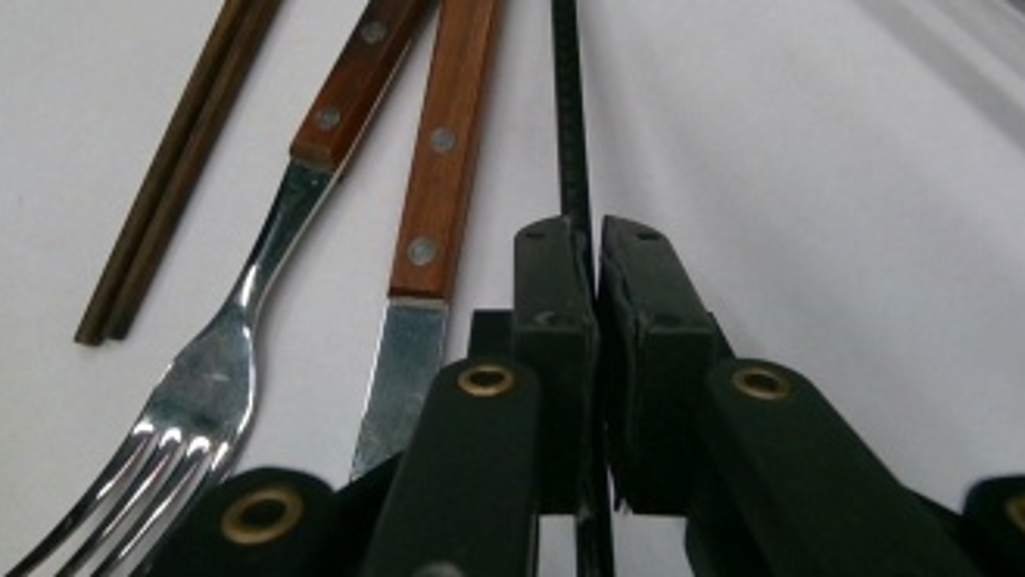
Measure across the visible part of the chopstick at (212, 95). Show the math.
True span ≈ 1.3 cm
Edge pixels: (187, 83), (232, 104)
Span in pixels = sqrt((232 - 187)^2 + (104 - 83)^2) = 50 px
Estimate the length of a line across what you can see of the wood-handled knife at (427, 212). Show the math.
True span ≈ 1.4 cm
Edge pixels: (402, 207), (467, 220)
Span in pixels = sqrt((467 - 402)^2 + (220 - 207)^2) = 66 px
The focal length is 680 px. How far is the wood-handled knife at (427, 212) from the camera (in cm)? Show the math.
Depth = focal length * true span / span in pixels = 680 * 1.4 / 66 = 14.4 cm
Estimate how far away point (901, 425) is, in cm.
12.4
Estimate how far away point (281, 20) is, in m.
0.19
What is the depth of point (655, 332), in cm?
7.2
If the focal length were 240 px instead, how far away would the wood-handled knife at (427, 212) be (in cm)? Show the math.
Depth = focal length * true span / span in pixels = 240 * 1.4 / 66 = 5.1 cm
